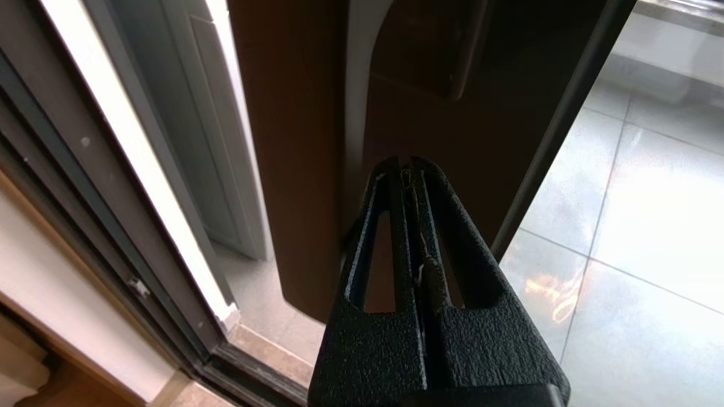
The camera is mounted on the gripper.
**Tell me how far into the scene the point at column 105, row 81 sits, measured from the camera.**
roughly 49.4 cm

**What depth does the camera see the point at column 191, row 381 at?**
roughly 101.8 cm

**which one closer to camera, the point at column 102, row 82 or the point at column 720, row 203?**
the point at column 102, row 82

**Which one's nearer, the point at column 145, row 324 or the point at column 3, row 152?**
the point at column 3, row 152

